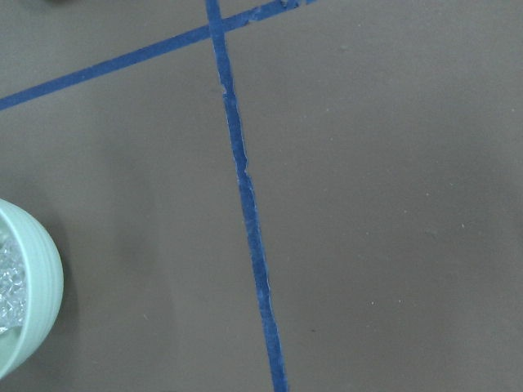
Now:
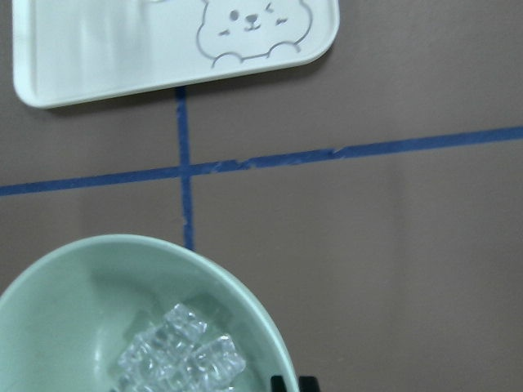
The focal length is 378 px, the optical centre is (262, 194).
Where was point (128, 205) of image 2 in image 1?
[151, 86]
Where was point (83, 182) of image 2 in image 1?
[95, 71]
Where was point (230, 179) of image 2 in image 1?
[274, 25]
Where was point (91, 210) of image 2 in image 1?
[108, 101]
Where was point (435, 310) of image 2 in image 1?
out of view
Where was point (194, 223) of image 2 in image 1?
[236, 90]
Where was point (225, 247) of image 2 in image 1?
[280, 112]
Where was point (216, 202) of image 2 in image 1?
[260, 58]
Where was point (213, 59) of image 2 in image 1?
out of view
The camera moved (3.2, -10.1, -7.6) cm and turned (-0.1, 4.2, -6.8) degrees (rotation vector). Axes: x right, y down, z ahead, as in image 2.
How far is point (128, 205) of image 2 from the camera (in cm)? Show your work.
Match in image 1: (151, 86)
Lens distortion: small
Without the rotation = (151, 86) rotated by (0.1, -4.2, 6.8) degrees = (134, 68)
Disparity in y = 68 − 205 = -137 px
Pixels from centre = 68 − 194 = -126 px
Depth = (focal length × move down − pixels from centre × move ahead) / disparity = (378 × (-10.1) − (-126) × (-7.6)) / (-137) = (-3817.8 − 957.6) / (-137) = -4775.4 / (-137) = 34.9 cm
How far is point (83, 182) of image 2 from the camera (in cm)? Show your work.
Match in image 1: (95, 71)
Lens distortion: small
Without the rotation = (95, 71) rotated by (0.1, -4.2, 6.8) degrees = (77, 45)
Disparity in y = 45 − 182 = -137 px
Pixels from centre = 45 − 194 = -149 px
Depth = (focal length × move down − pixels from centre × move ahead) / disparity = (378 × (-10.1) − (-149) × (-7.6)) / (-137) = (-3817.8 − 1132.4) / (-137) = -4950.2 / (-137) = 36.1 cm
